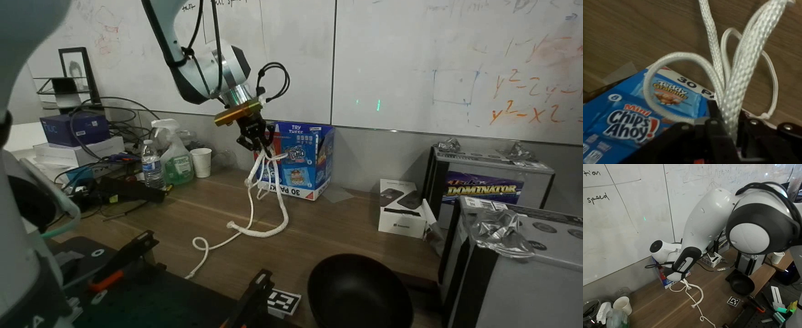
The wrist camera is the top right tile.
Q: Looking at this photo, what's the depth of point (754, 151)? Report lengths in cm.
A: Approximately 10.9 centimeters
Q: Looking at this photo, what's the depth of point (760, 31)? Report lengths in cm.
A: Approximately 13.6 centimeters
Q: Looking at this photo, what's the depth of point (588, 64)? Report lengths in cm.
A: Approximately 43.7 centimeters
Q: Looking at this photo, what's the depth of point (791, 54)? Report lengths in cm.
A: Approximately 29.3 centimeters
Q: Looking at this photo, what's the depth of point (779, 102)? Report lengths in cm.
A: Approximately 32.4 centimeters
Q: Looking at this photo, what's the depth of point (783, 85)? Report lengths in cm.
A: Approximately 31.3 centimeters
